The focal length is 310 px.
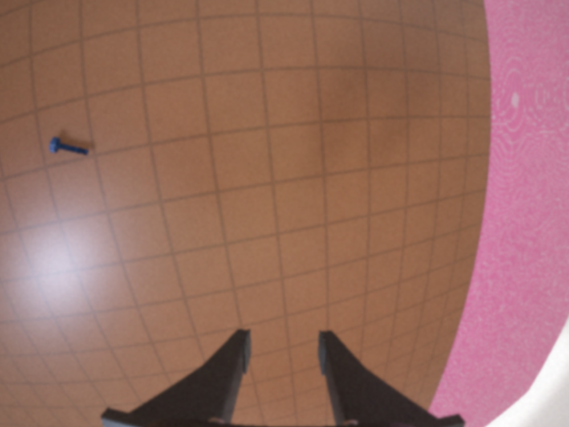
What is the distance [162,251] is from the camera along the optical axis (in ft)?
0.794

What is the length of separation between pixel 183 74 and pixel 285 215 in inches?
5.57

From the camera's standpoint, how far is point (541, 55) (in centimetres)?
130.9

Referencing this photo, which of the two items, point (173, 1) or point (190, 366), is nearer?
point (173, 1)

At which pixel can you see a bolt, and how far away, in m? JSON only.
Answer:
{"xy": [66, 147], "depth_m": 0.186}

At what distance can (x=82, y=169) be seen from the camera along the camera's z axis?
0.663 feet

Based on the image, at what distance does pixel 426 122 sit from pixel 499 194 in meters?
1.633

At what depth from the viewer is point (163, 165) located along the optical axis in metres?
0.221

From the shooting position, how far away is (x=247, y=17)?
0.666ft

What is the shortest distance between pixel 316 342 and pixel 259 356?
6.5cm

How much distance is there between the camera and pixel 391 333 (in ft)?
1.184

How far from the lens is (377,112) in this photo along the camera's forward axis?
25.9cm

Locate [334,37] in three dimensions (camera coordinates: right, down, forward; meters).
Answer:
(0.042, -0.146, 0.227)

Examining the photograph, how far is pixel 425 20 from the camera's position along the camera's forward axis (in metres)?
0.243

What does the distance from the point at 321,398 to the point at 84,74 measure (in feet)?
1.461

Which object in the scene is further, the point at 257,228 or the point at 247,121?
the point at 257,228

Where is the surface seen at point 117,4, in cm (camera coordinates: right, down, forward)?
(-12.4, -15.5, 17.0)
